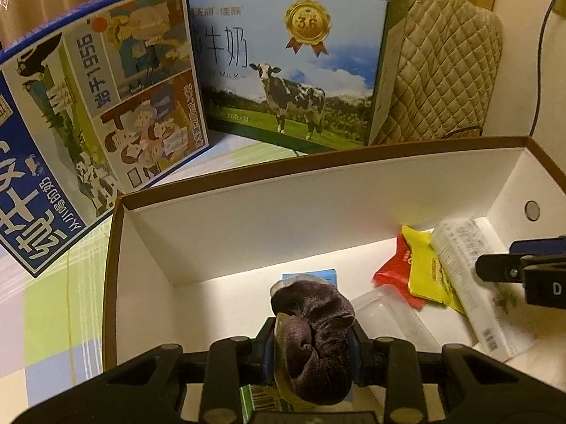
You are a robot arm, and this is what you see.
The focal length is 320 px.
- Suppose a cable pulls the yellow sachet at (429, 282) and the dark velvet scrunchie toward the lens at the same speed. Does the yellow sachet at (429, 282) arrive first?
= no
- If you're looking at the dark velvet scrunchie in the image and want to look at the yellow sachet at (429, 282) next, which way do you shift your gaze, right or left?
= right
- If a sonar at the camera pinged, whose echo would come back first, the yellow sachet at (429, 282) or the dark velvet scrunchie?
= the dark velvet scrunchie
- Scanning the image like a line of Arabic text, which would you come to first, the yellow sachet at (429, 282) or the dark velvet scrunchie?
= the yellow sachet
